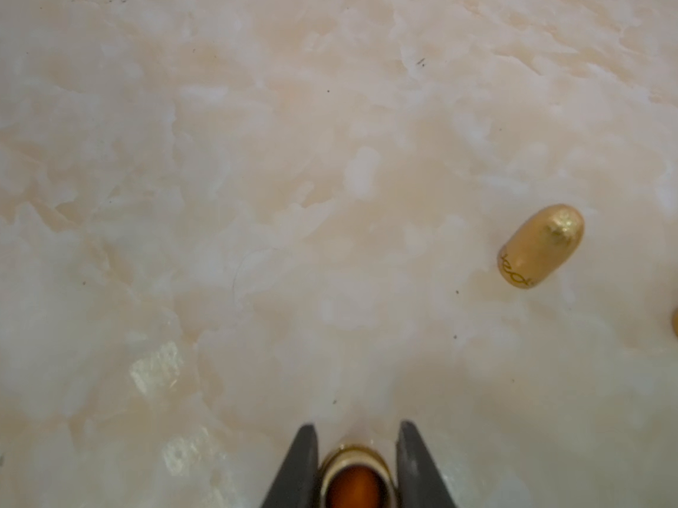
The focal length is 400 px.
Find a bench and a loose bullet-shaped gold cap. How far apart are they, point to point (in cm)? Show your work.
Bench: pixel (233, 132), depth ≈ 18.3 cm
Loose bullet-shaped gold cap: pixel (543, 248), depth ≈ 13.4 cm
Gap in the image plane ≈ 13.0 cm
Depth gap = 18.3 - 13.4 = 4.9 cm
Straight-line distance = √(gap in the image plane² + depth gap²) = √(13.0² + 4.9²) = 13.9 cm
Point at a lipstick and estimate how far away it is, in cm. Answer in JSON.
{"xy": [356, 497], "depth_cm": 8.5}
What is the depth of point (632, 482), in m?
0.129
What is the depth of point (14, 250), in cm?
15.7
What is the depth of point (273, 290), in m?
0.152
